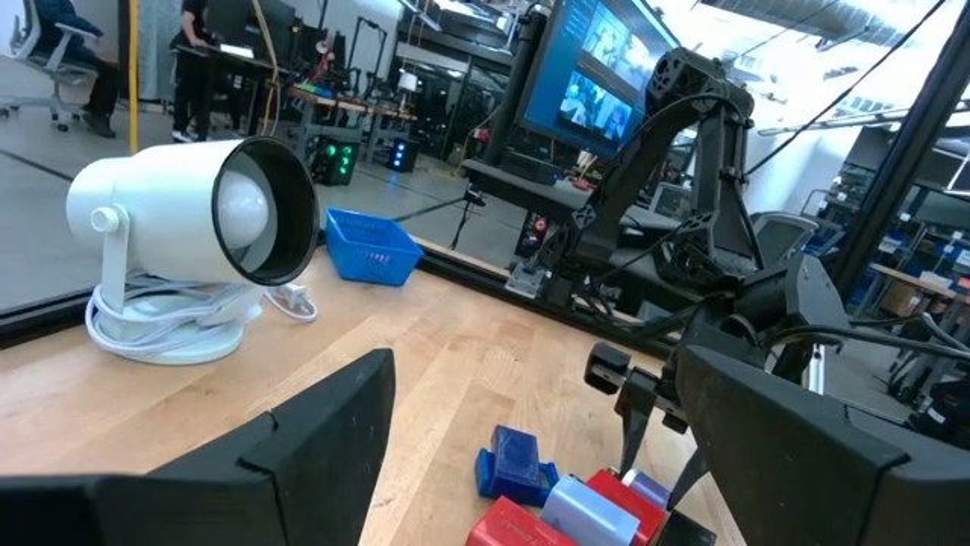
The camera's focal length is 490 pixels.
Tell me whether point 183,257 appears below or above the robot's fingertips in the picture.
Above

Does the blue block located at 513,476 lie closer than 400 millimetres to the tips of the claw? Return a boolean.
True

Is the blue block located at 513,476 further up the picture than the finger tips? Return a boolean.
False

